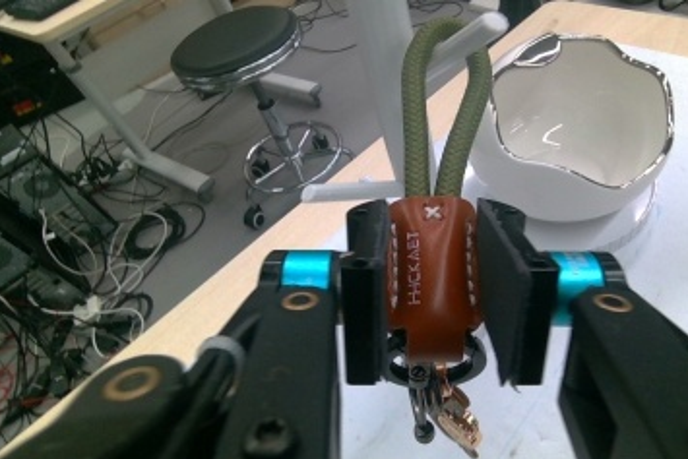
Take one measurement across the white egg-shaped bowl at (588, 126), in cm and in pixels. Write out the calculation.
Real size ≈ 13.2 cm
Edges: (552, 221), (600, 37)
Size in the image = √((600 − 552)² + (221 − 37)²) = 190 px
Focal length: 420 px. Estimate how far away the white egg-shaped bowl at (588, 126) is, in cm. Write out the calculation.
Depth = focal length × real size ÷ size in the image = 420 × 13.2 ÷ 190 = 29.2 cm
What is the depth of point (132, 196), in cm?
152.5
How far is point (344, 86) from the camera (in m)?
1.71
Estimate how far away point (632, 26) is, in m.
0.50
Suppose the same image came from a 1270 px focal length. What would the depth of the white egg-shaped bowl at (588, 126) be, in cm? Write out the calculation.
Depth = focal length × real size ÷ size in the image = 1270 × 13.2 ÷ 190 = 88.2 cm
